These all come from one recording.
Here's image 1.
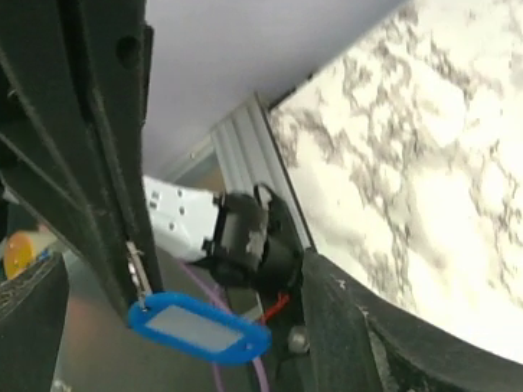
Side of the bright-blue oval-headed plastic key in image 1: left.
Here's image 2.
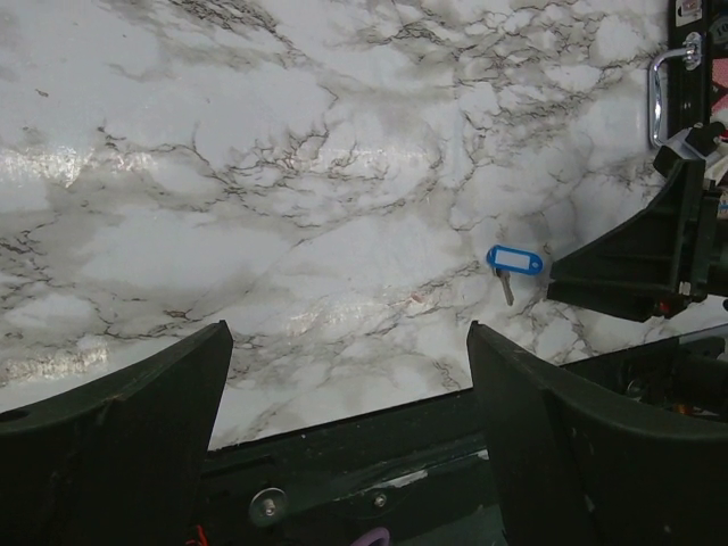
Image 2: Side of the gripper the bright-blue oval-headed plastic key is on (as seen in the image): right
